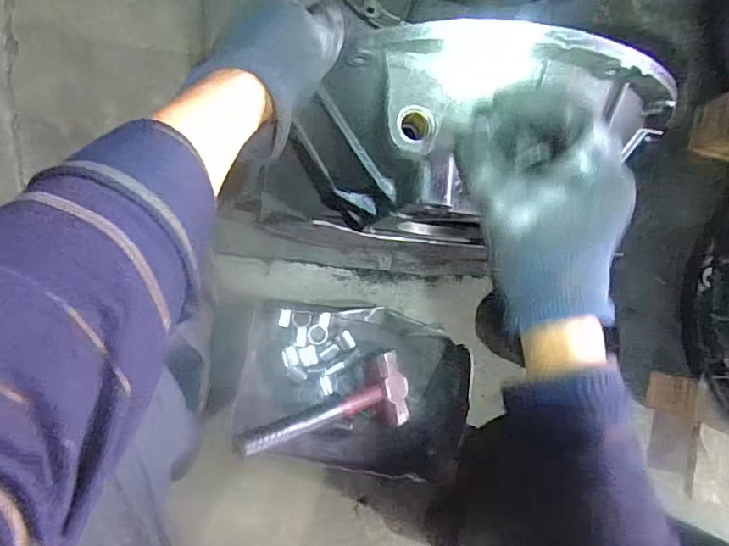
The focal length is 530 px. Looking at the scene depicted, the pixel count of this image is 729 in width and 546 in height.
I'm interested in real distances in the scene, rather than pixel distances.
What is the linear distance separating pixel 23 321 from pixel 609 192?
27.4 cm

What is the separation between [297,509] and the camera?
2.338ft

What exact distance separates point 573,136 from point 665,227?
66.1 centimetres

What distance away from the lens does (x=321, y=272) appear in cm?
74.2

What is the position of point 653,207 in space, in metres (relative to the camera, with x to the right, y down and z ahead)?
(0.464, -0.105, 0.847)

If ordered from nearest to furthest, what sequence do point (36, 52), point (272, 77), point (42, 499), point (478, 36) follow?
point (42, 499), point (272, 77), point (478, 36), point (36, 52)

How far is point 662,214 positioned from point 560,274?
2.200 ft

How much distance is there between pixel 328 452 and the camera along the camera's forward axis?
2.361 ft

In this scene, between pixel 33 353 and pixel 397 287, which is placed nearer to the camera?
pixel 33 353

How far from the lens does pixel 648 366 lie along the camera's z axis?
32.45 inches

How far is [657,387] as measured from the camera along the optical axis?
0.786 meters

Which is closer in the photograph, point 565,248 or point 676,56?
point 565,248

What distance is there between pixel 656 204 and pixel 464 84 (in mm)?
590

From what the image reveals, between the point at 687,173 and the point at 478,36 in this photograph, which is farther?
the point at 687,173

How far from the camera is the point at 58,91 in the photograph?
0.708 m

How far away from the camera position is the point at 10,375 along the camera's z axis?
0.174m

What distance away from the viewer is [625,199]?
0.941 ft

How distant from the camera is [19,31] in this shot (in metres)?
0.692

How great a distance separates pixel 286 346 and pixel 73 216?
0.510 m

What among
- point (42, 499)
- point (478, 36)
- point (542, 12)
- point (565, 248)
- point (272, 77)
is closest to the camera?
point (42, 499)

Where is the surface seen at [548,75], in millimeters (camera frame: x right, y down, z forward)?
(139, -149, 400)

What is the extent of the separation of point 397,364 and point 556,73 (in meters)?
0.440

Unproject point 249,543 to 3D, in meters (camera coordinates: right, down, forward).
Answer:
(-0.149, 0.351, 0.686)
